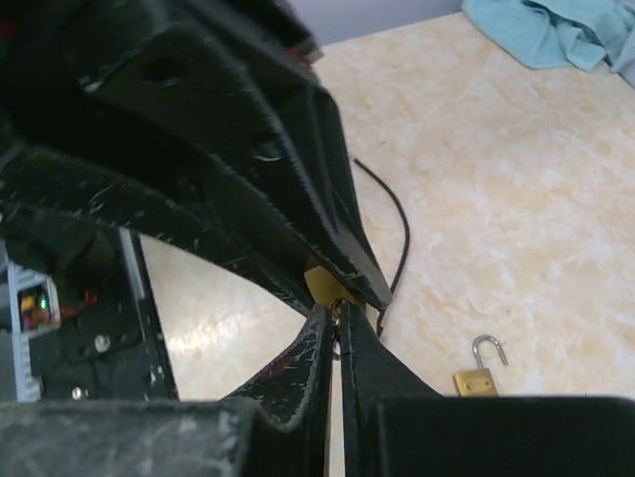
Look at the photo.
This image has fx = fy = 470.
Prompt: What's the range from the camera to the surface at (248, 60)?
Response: 4.6 inches

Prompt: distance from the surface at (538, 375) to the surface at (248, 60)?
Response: 17.3 inches

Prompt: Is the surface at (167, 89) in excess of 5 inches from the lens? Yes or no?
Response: no

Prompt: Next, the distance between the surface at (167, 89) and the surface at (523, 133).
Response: 24.1 inches

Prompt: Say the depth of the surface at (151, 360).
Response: 18.4 inches

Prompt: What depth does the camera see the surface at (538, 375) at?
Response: 17.4 inches

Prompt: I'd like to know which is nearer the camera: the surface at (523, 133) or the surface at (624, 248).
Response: the surface at (624, 248)

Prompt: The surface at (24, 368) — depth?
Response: 18.3 inches

